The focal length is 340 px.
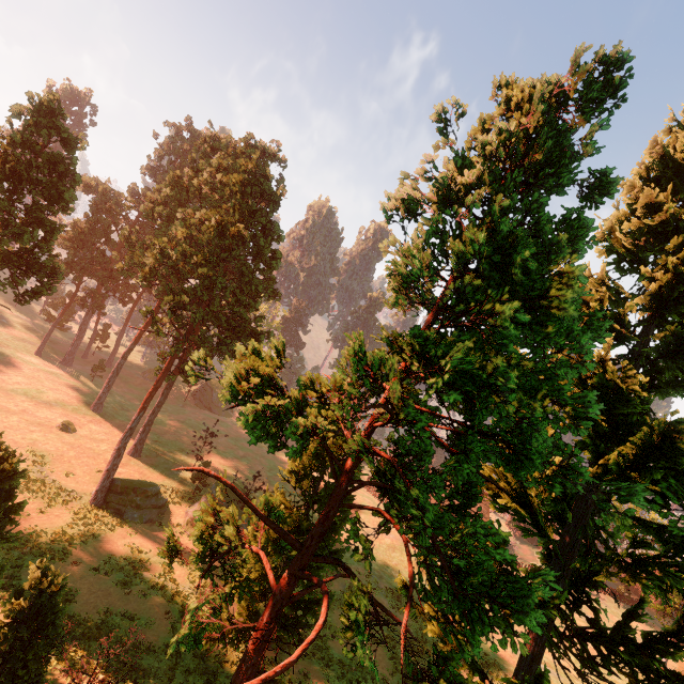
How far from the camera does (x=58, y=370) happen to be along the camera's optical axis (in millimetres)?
46531

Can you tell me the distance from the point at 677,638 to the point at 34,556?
102 ft

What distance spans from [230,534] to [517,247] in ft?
28.6

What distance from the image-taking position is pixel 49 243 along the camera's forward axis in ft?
81.2

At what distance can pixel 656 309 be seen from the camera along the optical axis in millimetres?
12953

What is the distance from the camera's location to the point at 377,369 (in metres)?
5.32

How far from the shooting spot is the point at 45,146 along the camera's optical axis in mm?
22531

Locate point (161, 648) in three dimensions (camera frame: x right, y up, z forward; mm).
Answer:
(-9305, -15822, 17672)

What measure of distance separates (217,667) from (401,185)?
2478 cm

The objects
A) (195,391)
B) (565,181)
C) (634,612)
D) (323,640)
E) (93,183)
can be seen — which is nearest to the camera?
(565,181)

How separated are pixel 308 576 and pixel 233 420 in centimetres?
5971

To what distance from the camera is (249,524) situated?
31.2 feet

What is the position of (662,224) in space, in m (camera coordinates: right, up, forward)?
(11.81, 4.32, 12.62)

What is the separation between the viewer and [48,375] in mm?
42938

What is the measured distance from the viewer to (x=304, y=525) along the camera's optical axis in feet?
47.0

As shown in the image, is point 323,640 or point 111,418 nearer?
point 323,640

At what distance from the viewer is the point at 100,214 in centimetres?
4816

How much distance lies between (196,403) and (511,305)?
212ft

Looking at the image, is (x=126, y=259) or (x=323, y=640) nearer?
(x=323, y=640)

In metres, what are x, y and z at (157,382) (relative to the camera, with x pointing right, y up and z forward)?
(-15.29, -3.32, 28.36)

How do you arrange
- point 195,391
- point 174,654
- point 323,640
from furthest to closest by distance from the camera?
point 195,391, point 323,640, point 174,654

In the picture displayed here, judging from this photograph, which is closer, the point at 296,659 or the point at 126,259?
the point at 296,659

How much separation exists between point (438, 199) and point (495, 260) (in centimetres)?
244
